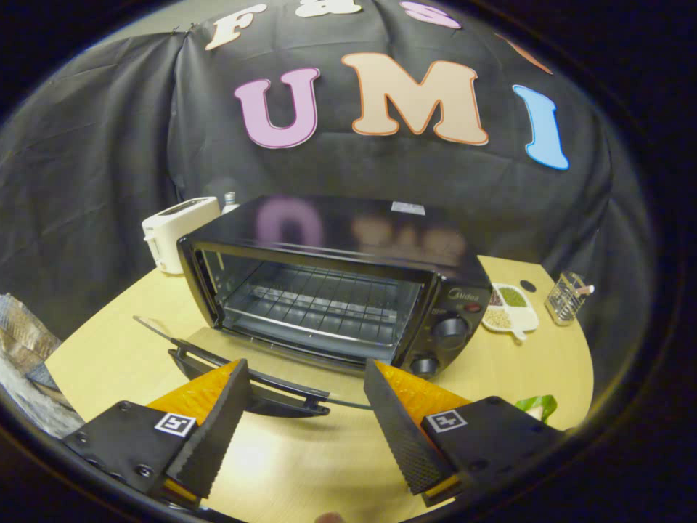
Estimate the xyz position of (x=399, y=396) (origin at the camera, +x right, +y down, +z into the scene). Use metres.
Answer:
(0.028, 0.074, 0.096)

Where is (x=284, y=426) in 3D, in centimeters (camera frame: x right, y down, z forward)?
(-6.8, 22.8, 21.3)

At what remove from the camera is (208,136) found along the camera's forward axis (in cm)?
60.1

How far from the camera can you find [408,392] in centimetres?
9.9

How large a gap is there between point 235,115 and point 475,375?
942mm

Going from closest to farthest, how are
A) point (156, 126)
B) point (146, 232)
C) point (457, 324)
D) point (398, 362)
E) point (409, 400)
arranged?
point (409, 400) → point (457, 324) → point (398, 362) → point (146, 232) → point (156, 126)

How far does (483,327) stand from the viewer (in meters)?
0.367

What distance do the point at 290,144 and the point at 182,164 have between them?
0.448 meters

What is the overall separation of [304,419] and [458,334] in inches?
8.28

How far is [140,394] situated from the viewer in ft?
0.648

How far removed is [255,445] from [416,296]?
27.1cm

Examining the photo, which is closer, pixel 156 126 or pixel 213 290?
pixel 213 290

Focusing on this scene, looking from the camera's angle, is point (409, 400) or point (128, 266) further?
point (128, 266)

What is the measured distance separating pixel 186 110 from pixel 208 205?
0.530 metres

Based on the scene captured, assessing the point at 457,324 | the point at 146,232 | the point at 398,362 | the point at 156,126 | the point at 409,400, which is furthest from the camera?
the point at 156,126

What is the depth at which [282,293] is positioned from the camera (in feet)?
1.280

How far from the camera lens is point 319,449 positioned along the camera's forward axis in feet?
0.621

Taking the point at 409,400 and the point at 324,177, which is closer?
the point at 409,400

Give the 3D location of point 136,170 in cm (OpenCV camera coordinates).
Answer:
(-71.2, -38.8, 52.0)

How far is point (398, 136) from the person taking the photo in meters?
0.522

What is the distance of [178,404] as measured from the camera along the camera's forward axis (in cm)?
6.5

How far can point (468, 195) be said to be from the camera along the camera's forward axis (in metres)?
0.562

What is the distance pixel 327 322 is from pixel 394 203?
0.232m
